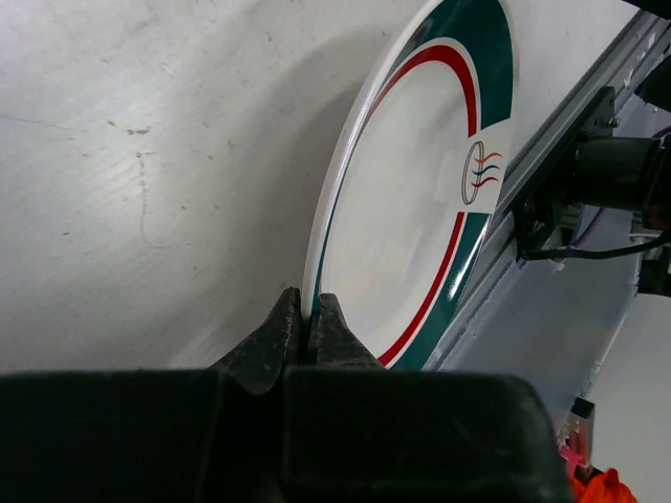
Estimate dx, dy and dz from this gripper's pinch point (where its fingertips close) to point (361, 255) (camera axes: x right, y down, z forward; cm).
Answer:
(2.2, -1.7, 5.8)

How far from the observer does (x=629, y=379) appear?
223.7 cm

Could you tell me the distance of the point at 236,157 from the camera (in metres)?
0.156

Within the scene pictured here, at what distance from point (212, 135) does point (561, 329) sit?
1.719ft

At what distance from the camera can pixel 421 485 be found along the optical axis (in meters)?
0.029

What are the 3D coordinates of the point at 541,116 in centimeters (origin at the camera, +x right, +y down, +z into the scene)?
(17.3, -11.2, 32.9)

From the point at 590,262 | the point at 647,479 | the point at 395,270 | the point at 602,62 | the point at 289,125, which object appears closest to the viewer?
the point at 289,125

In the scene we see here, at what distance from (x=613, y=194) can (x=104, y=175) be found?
38.0 cm

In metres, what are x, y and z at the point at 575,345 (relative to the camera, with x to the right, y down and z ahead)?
(0.360, 0.130, 0.593)

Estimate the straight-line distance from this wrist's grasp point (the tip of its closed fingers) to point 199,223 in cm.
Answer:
5.1

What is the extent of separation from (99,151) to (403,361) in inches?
7.34

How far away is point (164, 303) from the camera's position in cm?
15.1

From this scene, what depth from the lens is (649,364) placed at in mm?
2233

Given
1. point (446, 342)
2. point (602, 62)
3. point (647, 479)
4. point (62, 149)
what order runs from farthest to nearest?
1. point (647, 479)
2. point (602, 62)
3. point (446, 342)
4. point (62, 149)

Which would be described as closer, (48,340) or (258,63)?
(48,340)

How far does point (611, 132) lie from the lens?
44.2 centimetres

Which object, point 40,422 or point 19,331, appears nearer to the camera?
point 40,422

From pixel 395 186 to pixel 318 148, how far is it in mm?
52

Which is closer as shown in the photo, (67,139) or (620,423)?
(67,139)

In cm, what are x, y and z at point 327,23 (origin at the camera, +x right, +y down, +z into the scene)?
(0.0, -9.6, 16.9)

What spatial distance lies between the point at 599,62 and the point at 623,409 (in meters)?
2.434

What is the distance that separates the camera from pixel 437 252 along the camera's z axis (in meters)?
0.254

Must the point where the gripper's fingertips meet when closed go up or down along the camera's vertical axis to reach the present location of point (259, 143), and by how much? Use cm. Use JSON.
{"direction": "up", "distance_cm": 6.1}

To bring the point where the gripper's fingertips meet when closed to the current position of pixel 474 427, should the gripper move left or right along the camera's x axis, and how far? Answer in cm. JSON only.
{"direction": "right", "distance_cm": 1.7}

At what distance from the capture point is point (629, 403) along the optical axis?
2.170m

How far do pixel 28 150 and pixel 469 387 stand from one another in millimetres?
130

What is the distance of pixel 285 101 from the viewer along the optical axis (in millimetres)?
165
